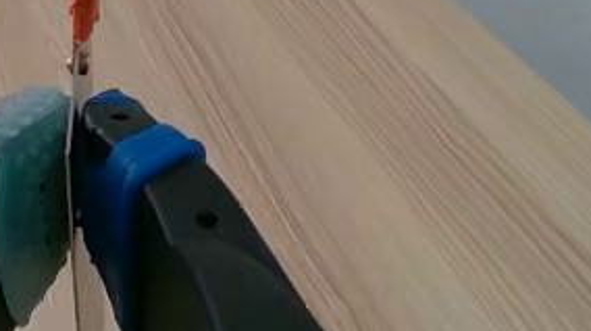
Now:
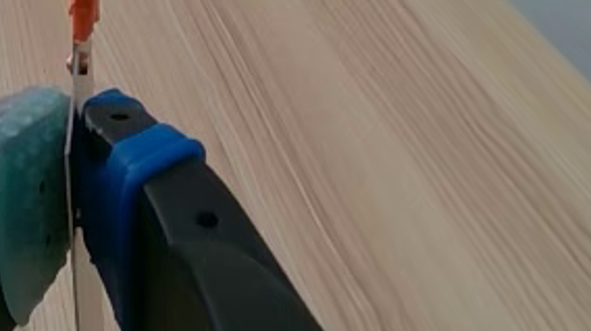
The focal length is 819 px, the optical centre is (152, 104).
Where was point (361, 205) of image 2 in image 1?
[331, 212]
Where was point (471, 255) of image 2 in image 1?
[441, 254]
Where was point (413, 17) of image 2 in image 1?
[374, 31]
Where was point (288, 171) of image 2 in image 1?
[259, 184]
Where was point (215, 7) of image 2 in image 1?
[181, 30]
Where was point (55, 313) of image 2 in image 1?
out of view
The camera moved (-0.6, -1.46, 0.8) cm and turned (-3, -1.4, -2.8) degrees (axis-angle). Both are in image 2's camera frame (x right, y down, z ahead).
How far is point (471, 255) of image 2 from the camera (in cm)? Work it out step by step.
Same point in image 1: (441, 254)
Lens distortion: small
Without the rotation = (441, 254) rotated by (3, 1.4, 2.8) degrees = (454, 226)
Shift in y = 226 - 255 = -29 px
Pixels from centre = 226 - 104 = 122 px
Depth = (focal length * move down - pixels from centre * move ahead) / shift = (819 * (-1.46) - 122 * 0.8) / (-29) = (-1195.74 - 97.6) / (-29) = -1293.34 / (-29) = 44.6 cm
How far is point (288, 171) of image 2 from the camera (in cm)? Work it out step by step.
Same point in image 1: (259, 184)
Lens distortion: small
Without the rotation = (259, 184) rotated by (3, 1.4, 2.8) degrees = (276, 147)
Shift in y = 147 - 171 = -24 px
Pixels from centre = 147 - 104 = 43 px
Depth = (focal length * move down - pixels from centre * move ahead) / shift = (819 * (-1.46) - 43 * 0.8) / (-24) = (-1195.74 - 34.4) / (-24) = -1230.14 / (-24) = 51.3 cm
